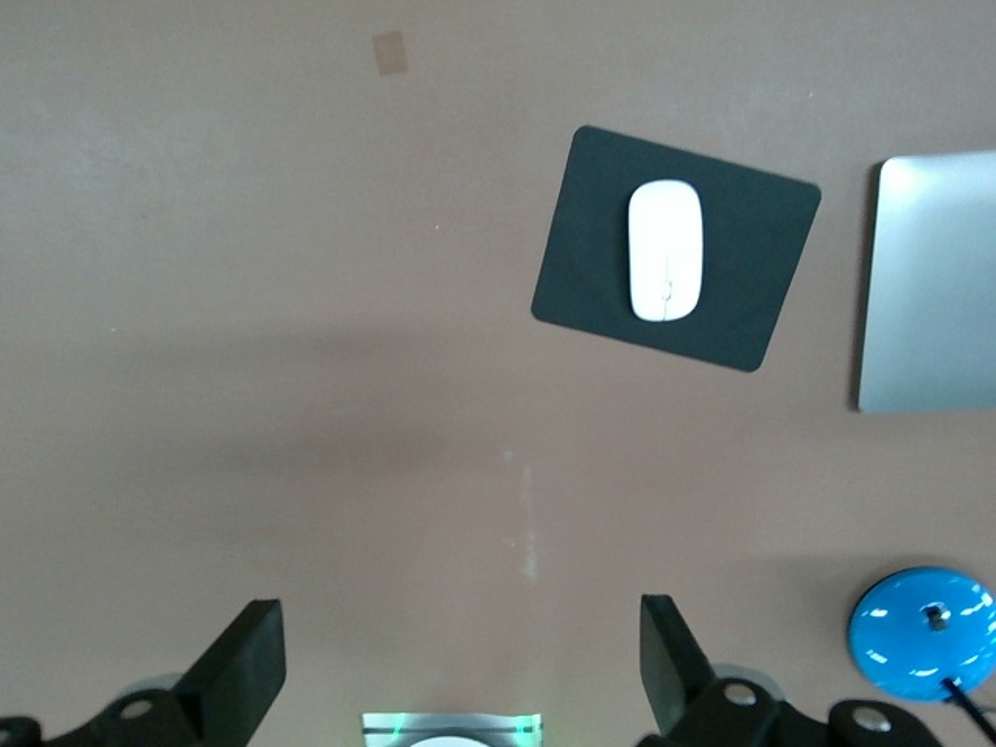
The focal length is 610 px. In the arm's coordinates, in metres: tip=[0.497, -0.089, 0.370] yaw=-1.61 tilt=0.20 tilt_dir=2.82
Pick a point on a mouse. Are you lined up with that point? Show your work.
Mouse: at (665, 206)
Going straight down, the gripper lands at: (515, 329)
Offset right in the image ≈ 0.121 m
Offset up in the image ≈ 0.102 m
Image right, in the arm's axes = (cos(yaw), sin(yaw)) = (cos(-1.61), sin(-1.61)) = (-0.039, -0.999)
Image up, in the arm's axes = (-sin(yaw), cos(yaw)) = (0.999, -0.039)
Move = offset right · image right + offset up · image up = 0.121 · (-0.039, -0.999) + 0.102 · (0.999, -0.039) = (0.097, -0.125) m
Target = tip + move = (0.497, -0.089) + (0.097, -0.125) = (0.594, -0.214) m
Distance to move = √(0.097² + (-0.125)²) = 0.158 m
Lined up (within 0.02 m)? 0.158 ≥ 0.02, so no
